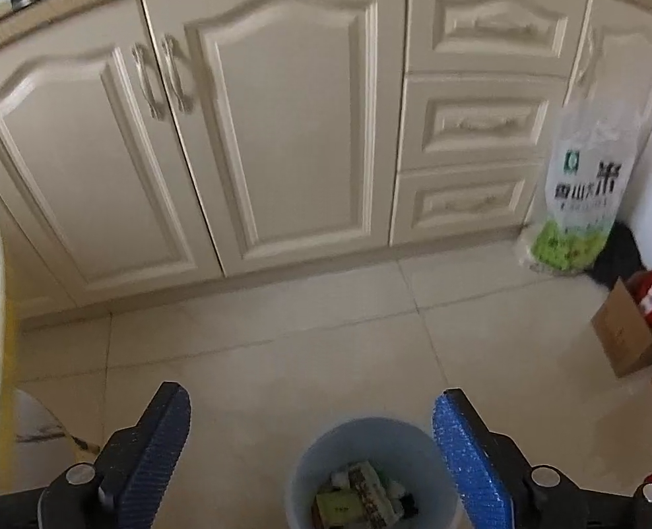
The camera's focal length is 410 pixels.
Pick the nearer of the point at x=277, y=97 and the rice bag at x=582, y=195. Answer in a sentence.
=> The nearer one is the point at x=277, y=97.
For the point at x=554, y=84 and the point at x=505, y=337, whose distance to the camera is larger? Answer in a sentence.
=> The more distant is the point at x=505, y=337.
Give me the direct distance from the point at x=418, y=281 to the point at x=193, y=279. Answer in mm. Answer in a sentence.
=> The distance is about 536 mm.
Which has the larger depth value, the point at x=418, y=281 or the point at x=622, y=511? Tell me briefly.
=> the point at x=418, y=281
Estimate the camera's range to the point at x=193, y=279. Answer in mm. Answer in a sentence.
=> The camera is 924 mm from the point at x=193, y=279.
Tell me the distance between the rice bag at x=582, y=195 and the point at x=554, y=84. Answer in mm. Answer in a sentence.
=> I get 259 mm.
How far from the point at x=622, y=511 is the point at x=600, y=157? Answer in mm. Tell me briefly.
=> roughly 935 mm
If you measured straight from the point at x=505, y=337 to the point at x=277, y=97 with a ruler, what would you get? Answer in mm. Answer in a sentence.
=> It comes to 714 mm.
